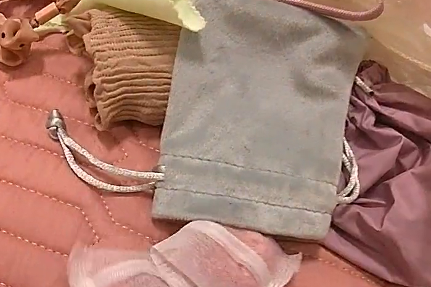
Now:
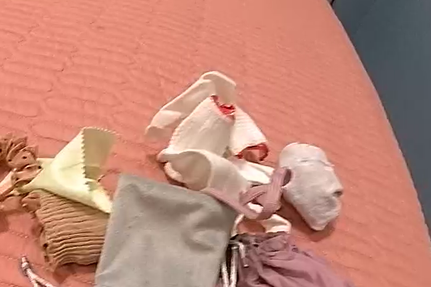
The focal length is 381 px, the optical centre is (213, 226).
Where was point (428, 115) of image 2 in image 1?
out of view
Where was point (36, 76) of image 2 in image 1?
out of view
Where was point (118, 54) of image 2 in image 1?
out of view
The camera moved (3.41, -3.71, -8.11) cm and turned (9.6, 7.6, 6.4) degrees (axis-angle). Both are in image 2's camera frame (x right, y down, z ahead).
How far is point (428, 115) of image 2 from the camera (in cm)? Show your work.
Match in image 1: out of view, so can't triangulate
Depth ≈ 104.4 cm
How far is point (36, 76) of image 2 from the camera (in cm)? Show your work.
Match in image 1: out of view, so can't triangulate
Depth ≈ 31.6 cm
